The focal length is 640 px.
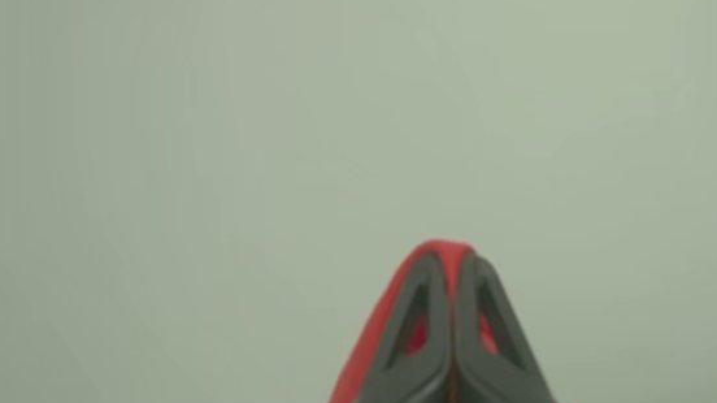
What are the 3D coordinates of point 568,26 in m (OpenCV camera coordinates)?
(0.245, -0.205, 0.721)

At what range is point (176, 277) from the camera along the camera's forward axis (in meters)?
0.663

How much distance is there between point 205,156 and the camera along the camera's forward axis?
2.166 feet

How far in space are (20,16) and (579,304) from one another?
2.171 feet

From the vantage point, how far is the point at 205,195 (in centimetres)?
66.4

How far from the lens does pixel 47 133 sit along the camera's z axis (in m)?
0.629

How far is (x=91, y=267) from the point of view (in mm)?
647

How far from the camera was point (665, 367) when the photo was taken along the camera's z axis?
797 millimetres

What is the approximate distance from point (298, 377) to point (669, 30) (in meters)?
0.605

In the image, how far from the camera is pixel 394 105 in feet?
2.276

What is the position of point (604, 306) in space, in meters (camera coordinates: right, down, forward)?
(0.313, 0.133, 0.768)

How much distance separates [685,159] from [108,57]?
0.668m

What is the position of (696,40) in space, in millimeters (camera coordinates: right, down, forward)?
(426, -206, 753)

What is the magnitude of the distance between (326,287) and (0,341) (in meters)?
0.305

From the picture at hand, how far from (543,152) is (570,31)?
0.145 meters

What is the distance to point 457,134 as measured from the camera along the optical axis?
0.712 meters

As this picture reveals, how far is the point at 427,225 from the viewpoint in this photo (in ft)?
2.342
